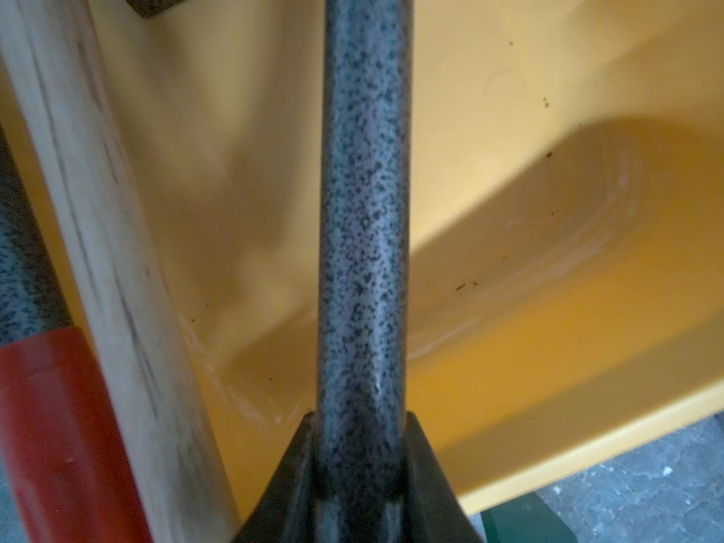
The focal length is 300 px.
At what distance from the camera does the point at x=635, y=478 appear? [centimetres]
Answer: In this image, the depth of the point at x=635, y=478 is roughly 16.3 centimetres.
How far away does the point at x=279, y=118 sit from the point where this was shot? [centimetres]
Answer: From the viewpoint of this photo, the point at x=279, y=118 is 14.2 centimetres away.
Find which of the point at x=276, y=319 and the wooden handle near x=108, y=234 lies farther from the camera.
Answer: Between the point at x=276, y=319 and the wooden handle near x=108, y=234, the object deeper in the scene is the point at x=276, y=319.
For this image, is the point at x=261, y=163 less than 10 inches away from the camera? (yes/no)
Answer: yes
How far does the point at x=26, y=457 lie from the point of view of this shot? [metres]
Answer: The point at x=26, y=457 lies at roughly 0.082 metres from the camera.
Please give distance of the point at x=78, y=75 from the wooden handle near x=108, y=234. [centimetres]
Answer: distance from the point at x=78, y=75 to the wooden handle near x=108, y=234 is roughly 4.1 centimetres
